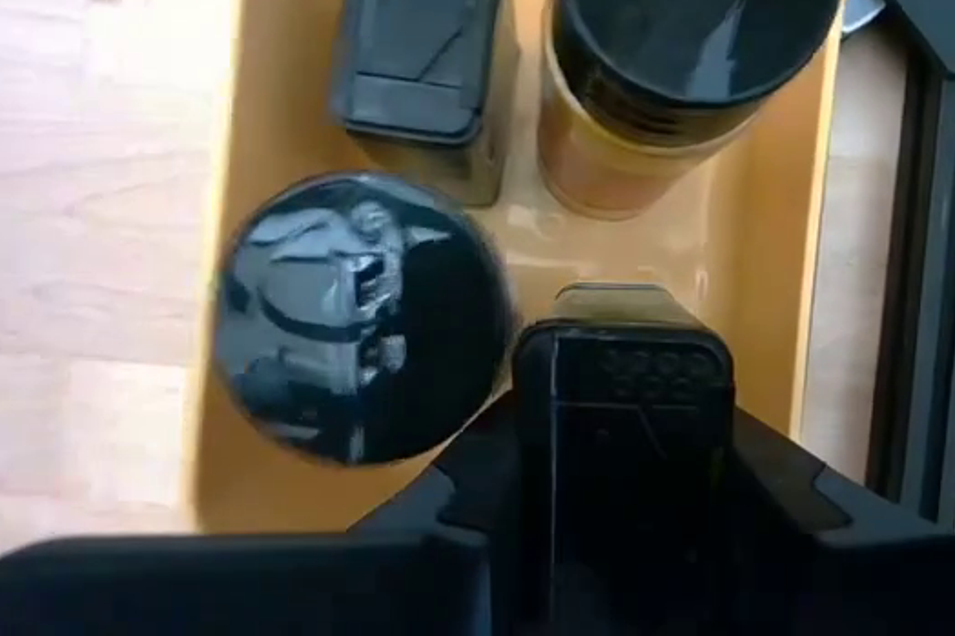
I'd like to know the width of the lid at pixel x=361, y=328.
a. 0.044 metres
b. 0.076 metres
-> a. 0.044 metres
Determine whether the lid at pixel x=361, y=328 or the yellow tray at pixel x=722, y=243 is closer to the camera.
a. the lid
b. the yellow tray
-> a. the lid
